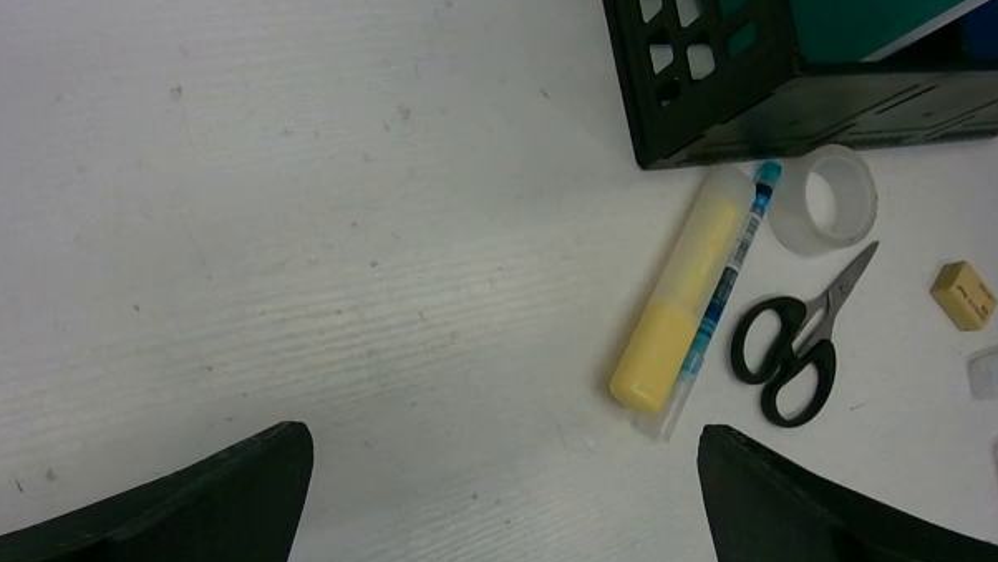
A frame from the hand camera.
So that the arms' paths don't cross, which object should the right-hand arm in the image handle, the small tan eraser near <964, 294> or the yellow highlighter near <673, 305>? the small tan eraser
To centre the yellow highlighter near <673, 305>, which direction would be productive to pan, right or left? right
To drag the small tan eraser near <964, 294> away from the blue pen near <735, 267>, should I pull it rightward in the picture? yes
